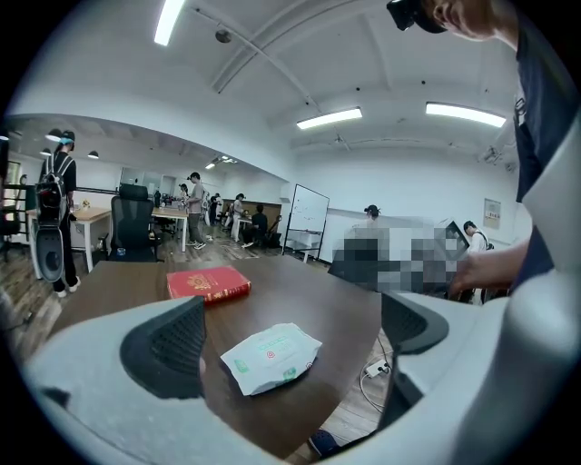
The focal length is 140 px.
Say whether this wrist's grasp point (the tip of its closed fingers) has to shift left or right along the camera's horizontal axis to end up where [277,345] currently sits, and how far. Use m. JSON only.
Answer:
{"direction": "left", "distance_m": 0.049}

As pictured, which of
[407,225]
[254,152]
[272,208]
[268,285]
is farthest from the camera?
[272,208]

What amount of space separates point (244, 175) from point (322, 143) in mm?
3498

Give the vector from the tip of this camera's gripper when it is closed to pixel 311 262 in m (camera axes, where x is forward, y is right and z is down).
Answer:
(3.512, 0.445, 0.836)

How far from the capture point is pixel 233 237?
451.5cm

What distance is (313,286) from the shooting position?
695 mm

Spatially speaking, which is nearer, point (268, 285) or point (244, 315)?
point (244, 315)

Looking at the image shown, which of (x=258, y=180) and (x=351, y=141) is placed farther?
(x=258, y=180)

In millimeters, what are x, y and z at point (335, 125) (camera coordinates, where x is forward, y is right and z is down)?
(2644, 929, -2406)

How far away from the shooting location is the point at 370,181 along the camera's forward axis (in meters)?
2.95

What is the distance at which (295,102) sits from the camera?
2.32m

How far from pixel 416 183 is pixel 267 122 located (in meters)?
3.99

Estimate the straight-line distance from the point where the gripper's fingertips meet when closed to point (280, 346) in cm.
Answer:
27.1

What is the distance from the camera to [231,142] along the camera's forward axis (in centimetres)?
261.3

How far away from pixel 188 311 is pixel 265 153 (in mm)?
3936

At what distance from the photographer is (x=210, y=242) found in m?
3.53

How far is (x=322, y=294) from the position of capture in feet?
2.04

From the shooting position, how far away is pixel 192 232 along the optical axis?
9.413 feet

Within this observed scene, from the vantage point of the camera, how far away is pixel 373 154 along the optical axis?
2862 mm

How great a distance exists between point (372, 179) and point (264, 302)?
3.47 meters

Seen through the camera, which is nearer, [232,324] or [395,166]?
[232,324]

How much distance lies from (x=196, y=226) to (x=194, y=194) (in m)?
0.76

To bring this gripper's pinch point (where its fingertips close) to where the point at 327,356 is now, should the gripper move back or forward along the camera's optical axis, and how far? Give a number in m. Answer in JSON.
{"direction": "forward", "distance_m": 0.172}

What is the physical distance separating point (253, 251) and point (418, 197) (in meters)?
4.23

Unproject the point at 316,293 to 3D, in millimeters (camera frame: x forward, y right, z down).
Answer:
(620, 103, 307)

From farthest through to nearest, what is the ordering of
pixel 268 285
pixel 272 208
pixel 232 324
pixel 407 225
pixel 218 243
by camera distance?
pixel 272 208
pixel 218 243
pixel 407 225
pixel 268 285
pixel 232 324

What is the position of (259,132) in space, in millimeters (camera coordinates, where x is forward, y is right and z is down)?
(3048, -928, -2539)
